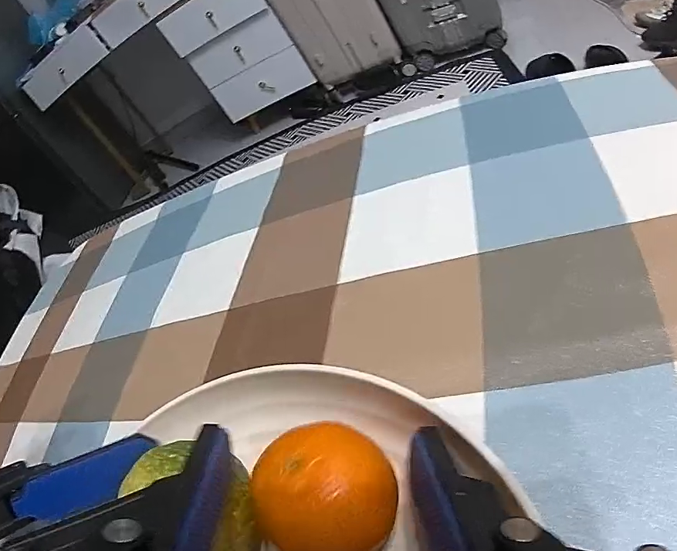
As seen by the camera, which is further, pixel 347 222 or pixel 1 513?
pixel 347 222

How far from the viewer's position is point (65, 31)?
1.594 meters

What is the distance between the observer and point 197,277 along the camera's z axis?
0.313 metres

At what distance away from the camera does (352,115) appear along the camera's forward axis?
4.943ft

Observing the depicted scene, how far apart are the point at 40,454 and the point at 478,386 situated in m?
0.293

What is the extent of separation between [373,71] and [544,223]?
1.539 meters

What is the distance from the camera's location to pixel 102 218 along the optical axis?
84.01 inches

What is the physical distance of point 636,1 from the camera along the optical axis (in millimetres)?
1413

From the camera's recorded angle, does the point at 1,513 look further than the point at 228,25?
No

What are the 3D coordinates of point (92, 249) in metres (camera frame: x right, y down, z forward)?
(-0.271, -0.033, 0.474)

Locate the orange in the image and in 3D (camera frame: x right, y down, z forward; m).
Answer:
(325, 505), at (-0.003, 0.057, 0.108)

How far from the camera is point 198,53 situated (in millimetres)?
1588

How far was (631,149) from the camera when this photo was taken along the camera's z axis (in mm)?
206

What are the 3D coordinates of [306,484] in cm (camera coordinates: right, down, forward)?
(-0.8, 5.2, 11.1)

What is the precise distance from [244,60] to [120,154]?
97.4 centimetres

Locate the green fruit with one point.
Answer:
[232, 525]

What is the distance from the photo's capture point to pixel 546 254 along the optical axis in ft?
0.624

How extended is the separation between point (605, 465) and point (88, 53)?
2050 mm

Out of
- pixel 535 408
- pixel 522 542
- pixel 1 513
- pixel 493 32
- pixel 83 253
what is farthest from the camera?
pixel 493 32
